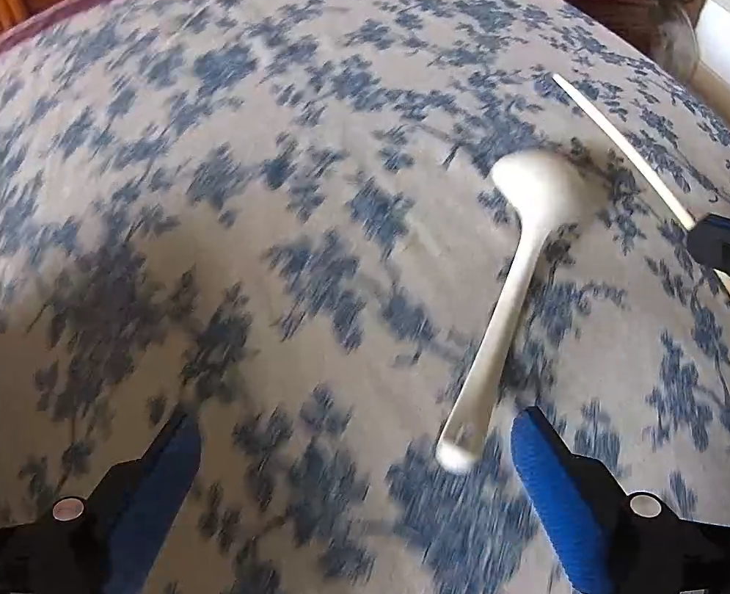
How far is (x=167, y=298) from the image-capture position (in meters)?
0.19

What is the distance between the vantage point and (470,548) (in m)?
0.14

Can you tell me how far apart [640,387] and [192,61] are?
1.162 feet

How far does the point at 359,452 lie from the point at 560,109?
0.24 metres

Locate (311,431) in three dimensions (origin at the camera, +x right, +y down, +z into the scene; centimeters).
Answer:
(-2.0, 4.9, 16.0)

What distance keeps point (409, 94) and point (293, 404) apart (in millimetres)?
201

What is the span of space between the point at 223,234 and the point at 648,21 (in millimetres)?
1210

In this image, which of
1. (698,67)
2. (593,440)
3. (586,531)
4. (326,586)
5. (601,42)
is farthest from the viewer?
(698,67)

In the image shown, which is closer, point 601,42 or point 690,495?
point 690,495

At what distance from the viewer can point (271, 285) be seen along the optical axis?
0.627 feet

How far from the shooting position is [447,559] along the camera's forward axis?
0.14 m

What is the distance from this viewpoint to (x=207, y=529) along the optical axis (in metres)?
0.14

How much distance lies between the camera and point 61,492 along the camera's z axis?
0.14 meters

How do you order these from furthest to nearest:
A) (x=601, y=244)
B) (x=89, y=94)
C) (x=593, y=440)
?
(x=89, y=94), (x=601, y=244), (x=593, y=440)

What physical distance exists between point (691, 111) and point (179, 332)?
15.73 inches

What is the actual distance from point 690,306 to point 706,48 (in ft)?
5.60

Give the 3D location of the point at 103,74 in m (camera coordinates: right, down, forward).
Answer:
(-0.216, -0.184, 0.294)

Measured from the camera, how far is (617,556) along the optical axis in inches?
2.45

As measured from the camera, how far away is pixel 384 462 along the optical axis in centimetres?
15.4

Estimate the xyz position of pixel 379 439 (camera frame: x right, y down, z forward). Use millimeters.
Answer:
(5, 52, 159)

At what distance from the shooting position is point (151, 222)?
21.1cm

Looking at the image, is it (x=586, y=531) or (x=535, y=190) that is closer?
(x=586, y=531)

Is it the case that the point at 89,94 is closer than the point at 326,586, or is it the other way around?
the point at 326,586
